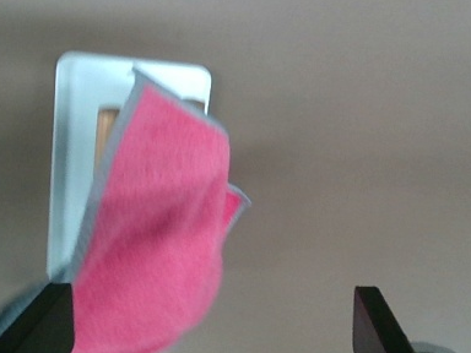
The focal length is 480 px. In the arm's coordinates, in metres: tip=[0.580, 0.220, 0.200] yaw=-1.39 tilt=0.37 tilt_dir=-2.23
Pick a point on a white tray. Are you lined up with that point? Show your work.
White tray: pixel (92, 82)
Where the gripper would land: (184, 188)
Gap right in the image: about -0.046 m
Gap up in the image: about 0.026 m
Image right, in the arm's axes = (cos(yaw), sin(yaw)) = (cos(-1.39), sin(-1.39)) = (0.180, -0.984)
Image up, in the arm's axes = (-sin(yaw), cos(yaw)) = (0.984, 0.180)
Move = gap right * image right + gap up * image up = -0.046 * (0.180, -0.984) + 0.026 * (0.984, 0.180) = (0.017, 0.050) m
Goal = tip + move = (0.580, 0.220) + (0.017, 0.050) = (0.597, 0.270) m
Length of the move = sqrt(0.017^2 + 0.050^2) = 0.053 m
Lined up (within 0.02 m)? 0.053 >= 0.02, so no
